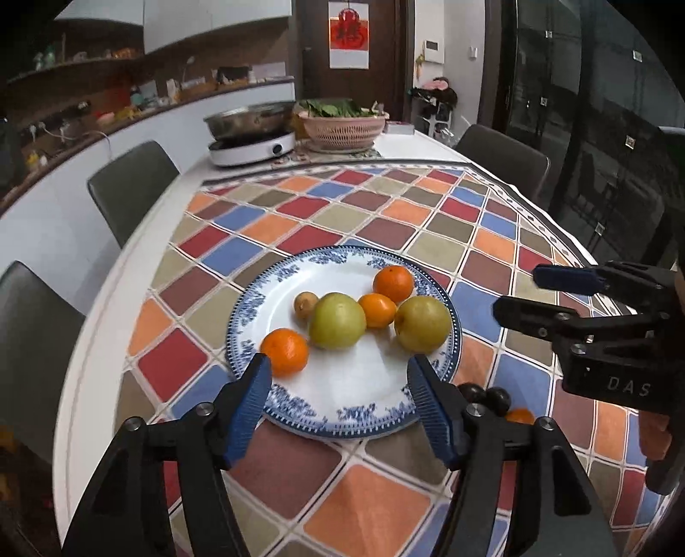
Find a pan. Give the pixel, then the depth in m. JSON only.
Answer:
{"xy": [251, 122], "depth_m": 0.515}

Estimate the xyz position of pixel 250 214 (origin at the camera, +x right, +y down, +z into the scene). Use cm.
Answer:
(-14.9, -12.7, 40.8)

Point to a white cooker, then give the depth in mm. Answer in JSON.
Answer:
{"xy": [253, 150], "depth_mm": 551}

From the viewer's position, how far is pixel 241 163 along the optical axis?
1.869 ft

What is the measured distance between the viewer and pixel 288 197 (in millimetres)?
446

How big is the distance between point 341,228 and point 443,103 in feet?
6.277

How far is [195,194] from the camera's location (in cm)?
49.6

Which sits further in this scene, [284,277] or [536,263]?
[536,263]

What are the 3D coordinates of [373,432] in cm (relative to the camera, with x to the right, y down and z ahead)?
(2.4, 9.9, 16.6)

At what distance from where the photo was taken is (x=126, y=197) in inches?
20.61

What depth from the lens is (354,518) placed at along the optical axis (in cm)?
13.1

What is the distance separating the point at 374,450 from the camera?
168 mm

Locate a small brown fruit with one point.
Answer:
(305,305)

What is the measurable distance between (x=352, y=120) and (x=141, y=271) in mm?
538

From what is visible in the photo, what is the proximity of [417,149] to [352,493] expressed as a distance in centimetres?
83.4

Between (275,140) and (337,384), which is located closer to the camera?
(337,384)

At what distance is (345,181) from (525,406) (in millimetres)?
473

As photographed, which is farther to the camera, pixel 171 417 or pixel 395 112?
pixel 395 112

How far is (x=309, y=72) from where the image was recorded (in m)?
1.573

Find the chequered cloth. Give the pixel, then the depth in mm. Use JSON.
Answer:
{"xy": [385, 223], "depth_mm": 377}

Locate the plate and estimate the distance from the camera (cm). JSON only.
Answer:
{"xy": [343, 411], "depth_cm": 18.2}

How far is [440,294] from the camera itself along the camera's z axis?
0.258 metres
